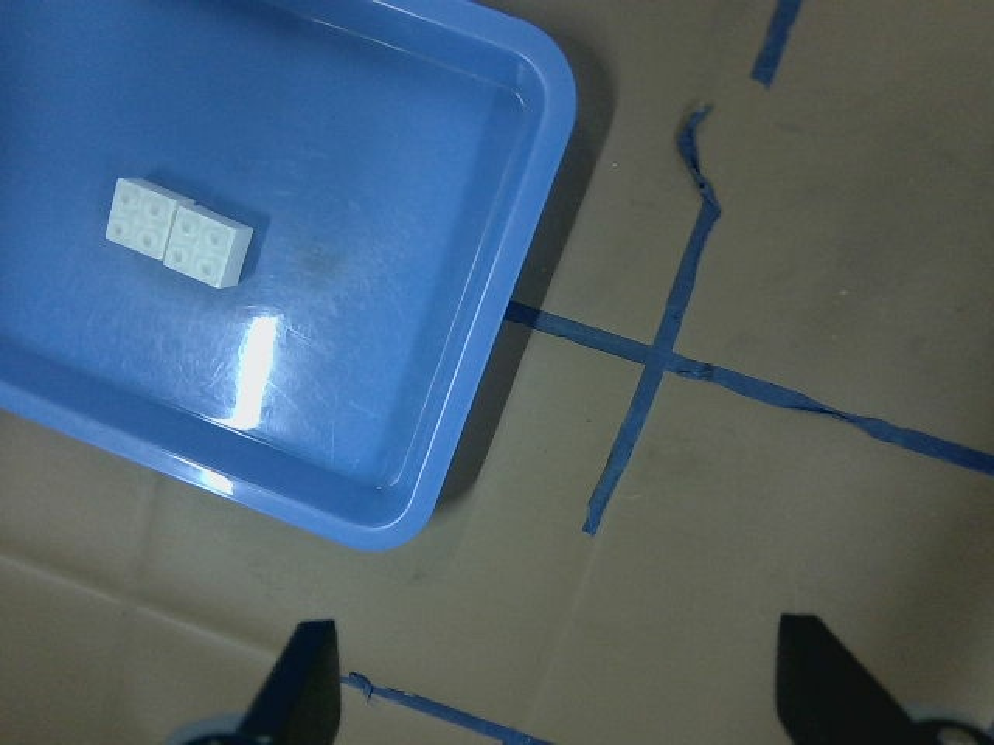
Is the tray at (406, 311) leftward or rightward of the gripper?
left
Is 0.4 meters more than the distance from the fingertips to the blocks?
yes
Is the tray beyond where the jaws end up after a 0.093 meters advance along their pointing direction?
yes
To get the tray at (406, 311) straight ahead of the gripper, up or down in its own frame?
up
